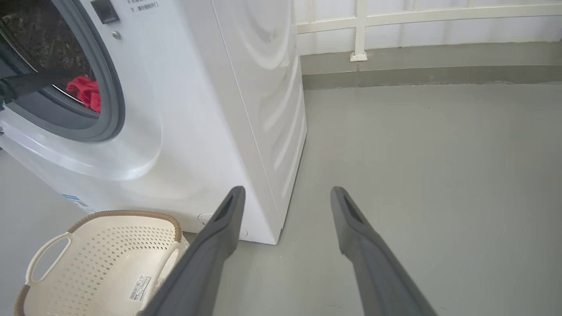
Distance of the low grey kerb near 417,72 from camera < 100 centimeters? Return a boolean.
true

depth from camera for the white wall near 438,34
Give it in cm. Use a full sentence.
From the lens, the white wall near 438,34 is about 83.1 centimeters away.

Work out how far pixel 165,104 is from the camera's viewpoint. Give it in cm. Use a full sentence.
Relative to the camera, pixel 165,104 sits at a depth of 23.4 centimeters.

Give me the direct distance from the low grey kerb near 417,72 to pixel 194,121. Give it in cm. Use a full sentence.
Pixel 194,121 lies at a distance from the low grey kerb near 417,72 of about 83.2 centimeters.

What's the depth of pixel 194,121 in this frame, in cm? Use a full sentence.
From the lens, pixel 194,121 is about 24.0 centimeters away.

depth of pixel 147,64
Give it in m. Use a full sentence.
From where the picture was taken, pixel 147,64 is about 0.203 meters away.

